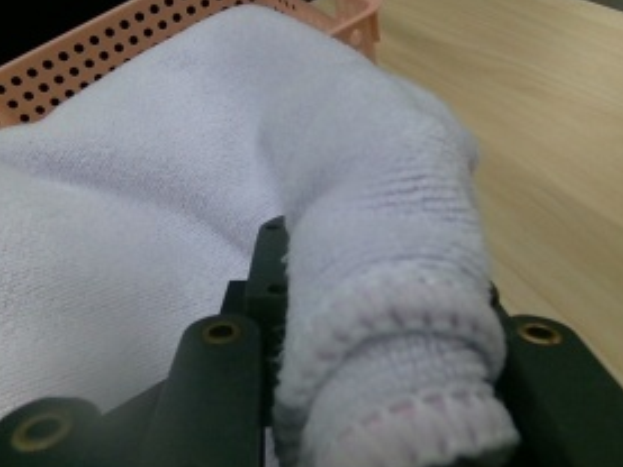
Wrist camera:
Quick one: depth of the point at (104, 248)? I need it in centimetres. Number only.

13.6

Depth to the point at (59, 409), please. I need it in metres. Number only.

0.062

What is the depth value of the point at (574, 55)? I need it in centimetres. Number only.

35.6

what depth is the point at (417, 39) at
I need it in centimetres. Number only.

42.2

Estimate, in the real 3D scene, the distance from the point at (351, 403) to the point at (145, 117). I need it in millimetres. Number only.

133

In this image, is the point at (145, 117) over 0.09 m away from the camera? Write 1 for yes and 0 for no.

1

